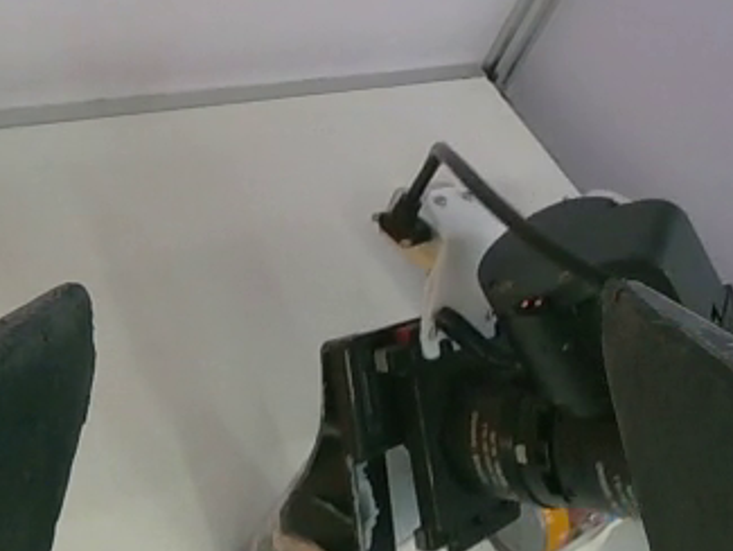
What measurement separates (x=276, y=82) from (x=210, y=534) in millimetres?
452

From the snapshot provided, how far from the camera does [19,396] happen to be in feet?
0.390

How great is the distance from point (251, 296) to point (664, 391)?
56.7cm

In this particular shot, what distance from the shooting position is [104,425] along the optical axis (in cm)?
57.3

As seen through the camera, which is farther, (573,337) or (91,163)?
(91,163)

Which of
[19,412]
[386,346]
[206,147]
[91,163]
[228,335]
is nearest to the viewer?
[19,412]

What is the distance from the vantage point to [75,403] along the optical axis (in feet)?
0.464

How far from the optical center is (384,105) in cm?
87.9

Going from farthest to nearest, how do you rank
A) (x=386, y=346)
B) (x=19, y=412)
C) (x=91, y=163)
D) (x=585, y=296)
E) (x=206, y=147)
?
1. (x=206, y=147)
2. (x=91, y=163)
3. (x=386, y=346)
4. (x=585, y=296)
5. (x=19, y=412)

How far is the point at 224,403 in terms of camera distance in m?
0.613

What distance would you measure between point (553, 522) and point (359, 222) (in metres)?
0.305

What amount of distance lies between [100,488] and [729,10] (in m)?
0.654

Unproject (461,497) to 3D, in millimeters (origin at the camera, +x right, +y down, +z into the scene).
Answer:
(40, 93, 381)

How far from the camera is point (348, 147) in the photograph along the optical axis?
32.34 inches

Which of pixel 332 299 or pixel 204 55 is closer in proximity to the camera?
pixel 332 299

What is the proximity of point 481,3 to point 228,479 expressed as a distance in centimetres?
57.5

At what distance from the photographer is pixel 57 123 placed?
0.715 m

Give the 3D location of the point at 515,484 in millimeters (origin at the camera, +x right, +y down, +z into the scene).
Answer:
(58, 81, 351)

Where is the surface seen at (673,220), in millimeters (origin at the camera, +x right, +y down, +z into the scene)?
(99, -18, 282)

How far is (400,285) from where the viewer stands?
0.735 meters

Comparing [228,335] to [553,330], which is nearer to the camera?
[553,330]

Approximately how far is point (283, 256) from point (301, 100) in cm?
20.1

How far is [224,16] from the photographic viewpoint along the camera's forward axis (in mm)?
754
